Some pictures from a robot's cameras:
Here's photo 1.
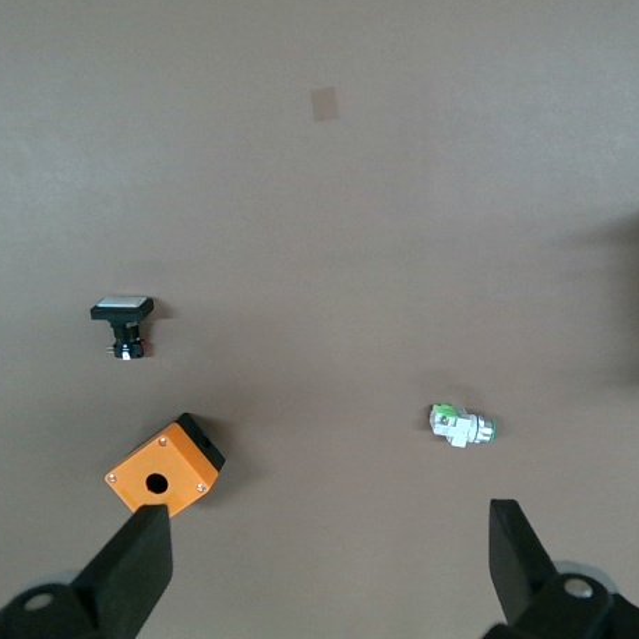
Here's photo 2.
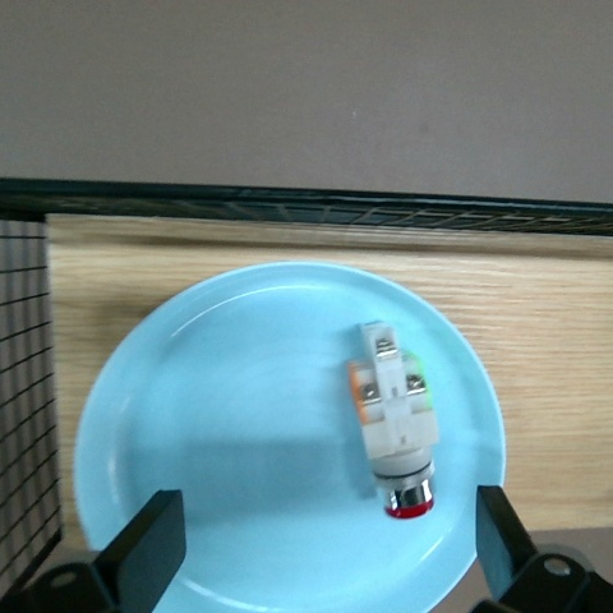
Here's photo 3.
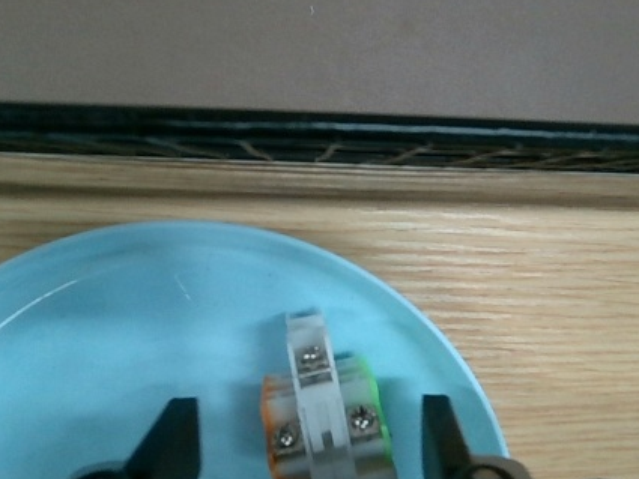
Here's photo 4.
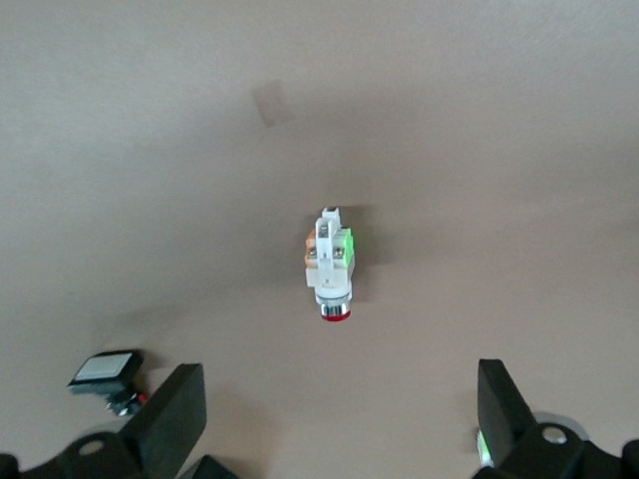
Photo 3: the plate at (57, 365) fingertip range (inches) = 3
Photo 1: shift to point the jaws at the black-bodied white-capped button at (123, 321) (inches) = 9 to the left, 1 up
